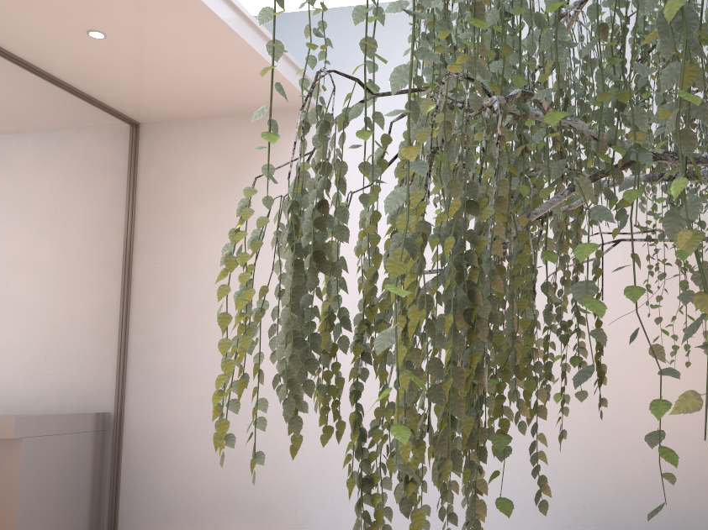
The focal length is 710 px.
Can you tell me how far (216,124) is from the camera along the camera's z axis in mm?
4509

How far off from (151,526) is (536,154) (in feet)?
10.9

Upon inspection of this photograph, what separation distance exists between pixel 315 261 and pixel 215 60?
3.11 meters

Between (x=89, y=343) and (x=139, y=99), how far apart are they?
1348 millimetres

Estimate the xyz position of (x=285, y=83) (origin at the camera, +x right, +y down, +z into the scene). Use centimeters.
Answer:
(-35, -95, 400)

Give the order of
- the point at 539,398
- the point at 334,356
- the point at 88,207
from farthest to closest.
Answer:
the point at 88,207
the point at 334,356
the point at 539,398

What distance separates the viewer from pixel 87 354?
419cm

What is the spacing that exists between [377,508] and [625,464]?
2.72 meters

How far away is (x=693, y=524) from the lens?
10.4ft

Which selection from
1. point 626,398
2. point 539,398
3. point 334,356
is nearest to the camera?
point 539,398

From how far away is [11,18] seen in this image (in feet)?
11.6

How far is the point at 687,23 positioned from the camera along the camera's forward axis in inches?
23.2

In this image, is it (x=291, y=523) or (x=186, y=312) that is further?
(x=186, y=312)

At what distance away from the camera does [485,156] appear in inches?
41.0

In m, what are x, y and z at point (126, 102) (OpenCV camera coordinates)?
(-1.22, -0.89, 4.38)

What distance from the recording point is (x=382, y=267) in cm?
399

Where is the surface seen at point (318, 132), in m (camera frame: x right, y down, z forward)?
(-0.04, -0.17, 0.95)

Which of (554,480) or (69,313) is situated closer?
(554,480)

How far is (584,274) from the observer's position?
141 inches

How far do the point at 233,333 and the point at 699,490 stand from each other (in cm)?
268

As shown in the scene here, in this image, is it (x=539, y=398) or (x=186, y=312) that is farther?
(x=186, y=312)

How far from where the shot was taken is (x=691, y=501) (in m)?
3.18

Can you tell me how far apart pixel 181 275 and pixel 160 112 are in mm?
951
